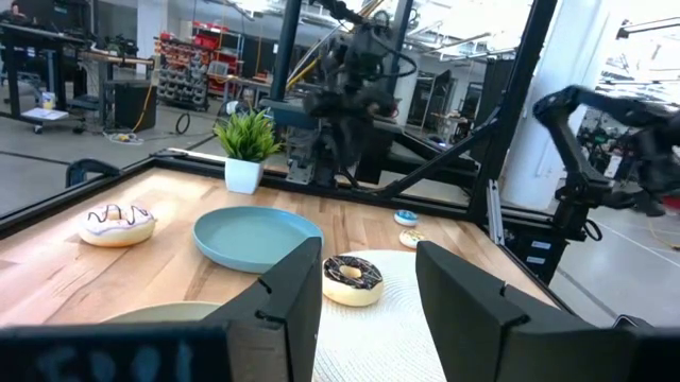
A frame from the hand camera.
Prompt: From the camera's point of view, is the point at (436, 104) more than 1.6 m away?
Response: Yes.

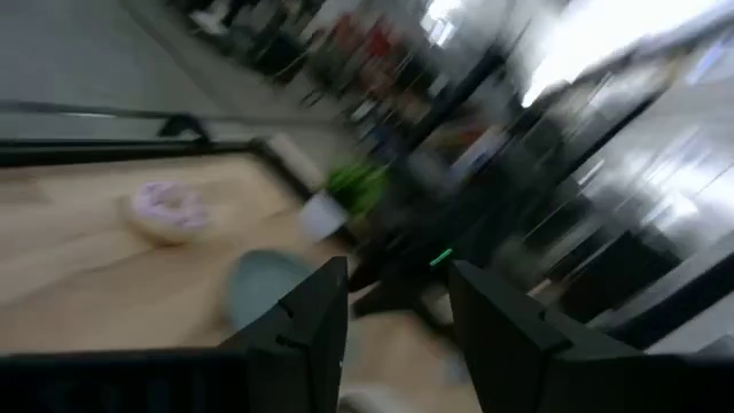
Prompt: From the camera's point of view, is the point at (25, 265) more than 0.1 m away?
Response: Yes.

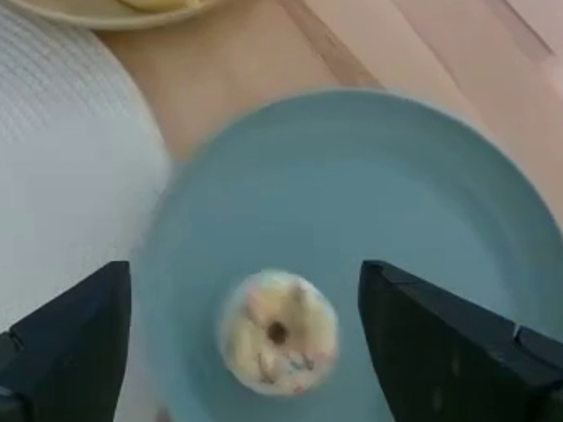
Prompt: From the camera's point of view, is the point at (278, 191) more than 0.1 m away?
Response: Yes.

